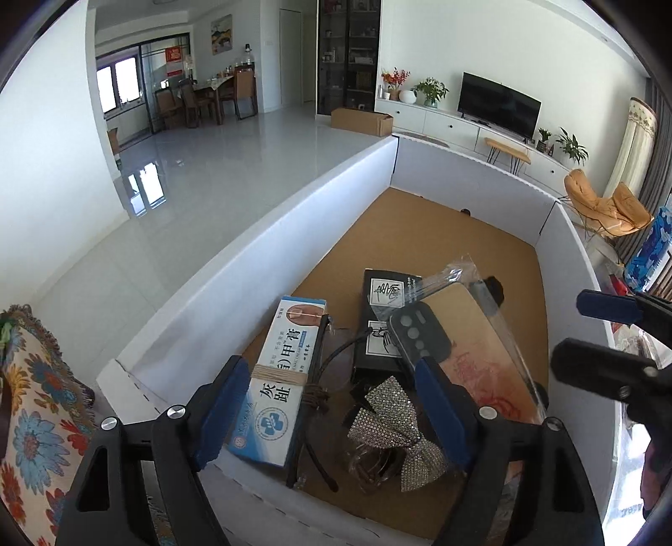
Please report the distance between the lens and the surface at x=208, y=343. Measure in millimetres.
About 173 mm
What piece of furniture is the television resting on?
The television is on a long white cabinet against the wall.
Camera distance of the point at x=380, y=319? Measure in millimetres.
About 172 mm
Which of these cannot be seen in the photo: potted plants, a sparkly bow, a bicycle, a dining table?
Bicycle
From the camera, how far is the surface at x=448, y=230? Measure in millimetres.
About 348 mm
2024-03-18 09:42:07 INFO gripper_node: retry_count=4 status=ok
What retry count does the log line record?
The log line records a retry count of 4.
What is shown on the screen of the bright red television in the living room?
The television is black, not red, and its screen is dark.
